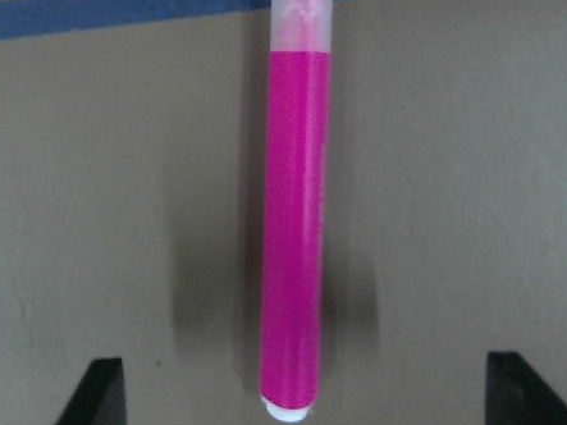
Is the pink pen seen at column 296, row 232 positioned less than 2 centimeters from the arm's fingertips? no
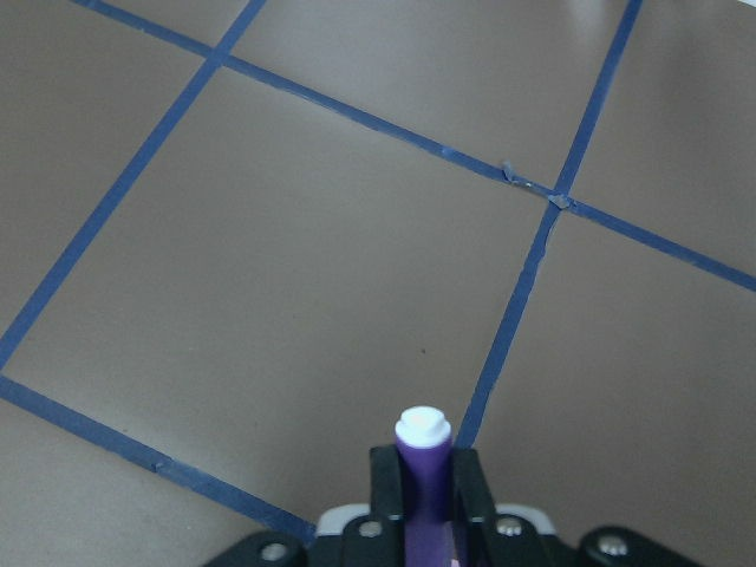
Is the purple pen seen at column 423, row 477 positioned less than 1.2 centimeters from the arm's fingertips? no
